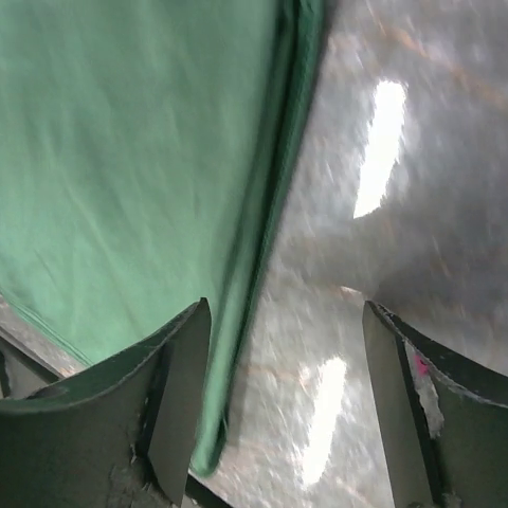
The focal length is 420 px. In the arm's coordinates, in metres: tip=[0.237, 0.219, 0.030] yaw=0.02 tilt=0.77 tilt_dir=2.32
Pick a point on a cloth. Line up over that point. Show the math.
Cloth: pixel (128, 129)
Where the gripper would land: (313, 294)
Gap right in the picture: about -0.099 m
Gap up in the picture: about 0.062 m
Picture right, in the arm's axes = (cos(yaw), sin(yaw)) = (cos(0.02), sin(0.02)) = (1.000, 0.020)
Picture up, in the arm's axes = (-sin(yaw), cos(yaw)) = (-0.020, 1.000)
Move = gap right * picture right + gap up * picture up = -0.099 * (1.000, 0.020) + 0.062 * (-0.020, 1.000) = (-0.100, 0.060) m
New position = tip + move = (0.237, 0.219) + (-0.100, 0.060) = (0.137, 0.279) m
Length of the move = sqrt((-0.100)^2 + 0.060^2) = 0.117 m
Lined up to begin with (within 0.02 m)? 0.117 >= 0.02, so no
